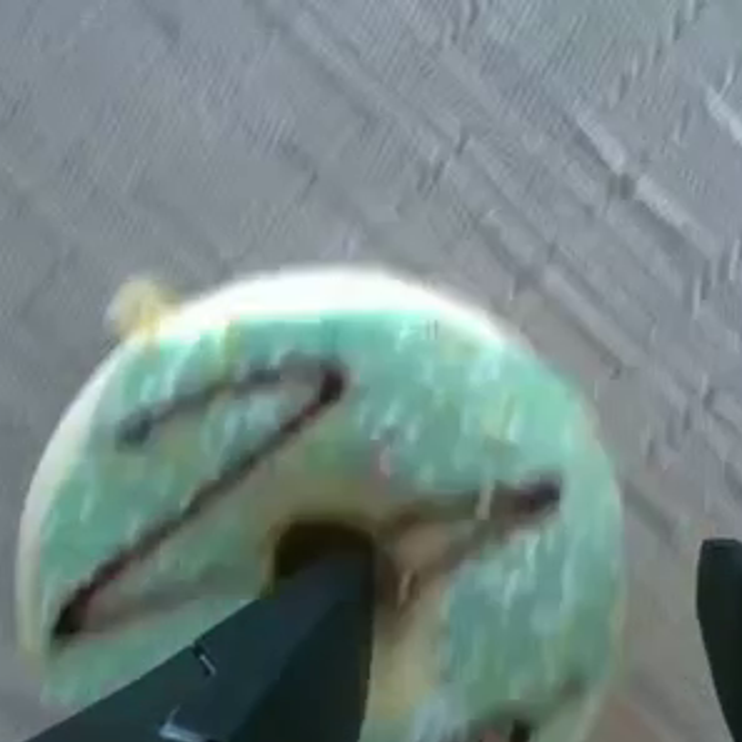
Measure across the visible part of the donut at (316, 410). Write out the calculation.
Real size ≈ 7.8 cm
Opposite edges: (85, 384), (593, 721)
Apparent size = √((593 − 85)² + (721 − 384)²) = 610 px
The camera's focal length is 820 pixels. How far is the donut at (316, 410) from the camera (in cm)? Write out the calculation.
Depth = focal length × real size / apparent size = 820 × 7.8 / 610 = 10.5 cm
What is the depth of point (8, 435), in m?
0.130
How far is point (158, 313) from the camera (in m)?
0.128
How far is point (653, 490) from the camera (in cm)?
12.7
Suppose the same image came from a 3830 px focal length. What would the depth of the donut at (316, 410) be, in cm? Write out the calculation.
Depth = focal length × real size / apparent size = 3830 × 7.8 / 610 = 49.0 cm
